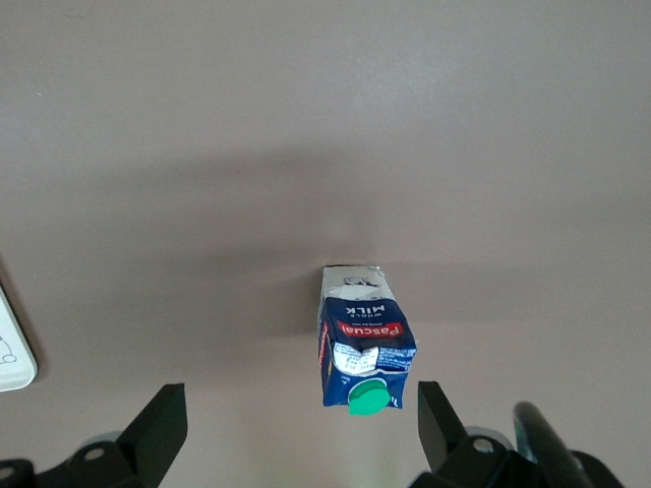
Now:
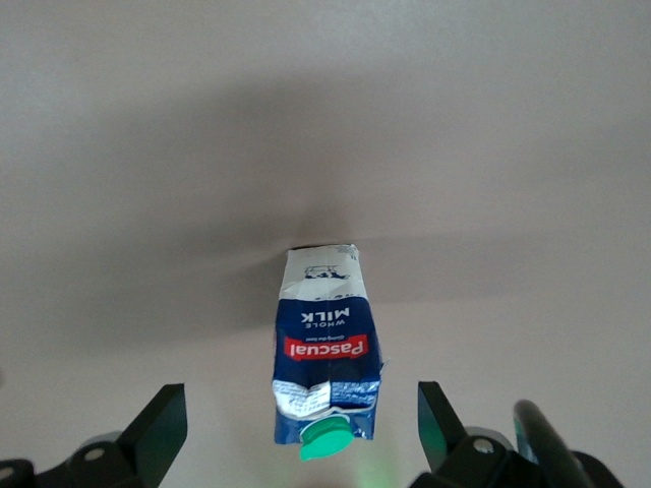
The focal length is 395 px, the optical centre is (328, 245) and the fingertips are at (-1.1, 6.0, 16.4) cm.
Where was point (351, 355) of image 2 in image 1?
[390, 335]
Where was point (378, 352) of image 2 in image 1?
[411, 333]
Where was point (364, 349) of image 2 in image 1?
[400, 331]
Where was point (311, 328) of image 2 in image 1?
[355, 317]
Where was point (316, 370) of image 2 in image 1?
[365, 341]
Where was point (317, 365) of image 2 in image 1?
[365, 338]
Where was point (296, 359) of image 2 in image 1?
[347, 334]
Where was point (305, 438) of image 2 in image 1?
[354, 395]
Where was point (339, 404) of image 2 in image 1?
[382, 367]
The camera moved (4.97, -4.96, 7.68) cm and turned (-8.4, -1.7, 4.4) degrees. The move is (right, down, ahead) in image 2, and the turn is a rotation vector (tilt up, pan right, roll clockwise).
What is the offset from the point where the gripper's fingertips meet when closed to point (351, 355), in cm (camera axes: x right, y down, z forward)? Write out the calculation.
Match in image 1: (390, 335)
Lens distortion: small
Without the rotation = (390, 335) rotated by (8.4, 1.7, -4.4) degrees = (405, 271)
Disparity in y = 271 - 355 = -84 px
Pixels from centre = 271 - 245 = 26 px
Depth = (focal length · move down - pixels from centre · move ahead) / disparity = (395 · (-4.96) - 26 · 7.68) / (-84) = (-1959.2 - 199.68) / (-84) = -2158.88 / (-84) = 25.7 cm
Right of the camera = (x - centre x) · depth / focal length = (351 - 328) · 25.7 / 395 = 1.5 cm
Down from the camera = (y - centre y) · depth / focal length = (355 - 245) · 25.7 / 395 = 7.2 cm
Offset = (right, down, depth) - fingertips = (1.5, 7.2, 25.7) - (-1.1, 6.0, 16.4) = (2.6, 1.2, 9.3) cm
If I closed now, would that point be between the fingertips? no
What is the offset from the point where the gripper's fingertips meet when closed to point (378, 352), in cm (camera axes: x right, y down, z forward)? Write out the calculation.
Match in image 1: (411, 333)
Lens distortion: small
Without the rotation = (411, 333) rotated by (8.4, 1.7, -4.4) degrees = (426, 267)
Disparity in y = 267 - 352 = -85 px
Pixels from centre = 267 - 245 = 22 px
Depth = (focal length · move down - pixels from centre · move ahead) / disparity = (395 · (-4.96) - 22 · 7.68) / (-85) = (-1959.2 - 168.96) / (-85) = -2128.16 / (-85) = 25.0 cm
Right of the camera = (x - centre x) · depth / focal length = (378 - 328) · 25.0 / 395 = 3.2 cm
Down from the camera = (y - centre y) · depth / focal length = (352 - 245) · 25.0 / 395 = 6.8 cm
Offset = (right, down, depth) - fingertips = (3.2, 6.8, 25.0) - (-1.1, 6.0, 16.4) = (4.3, 0.8, 8.6) cm
If I closed now, would that point be between the fingertips? no
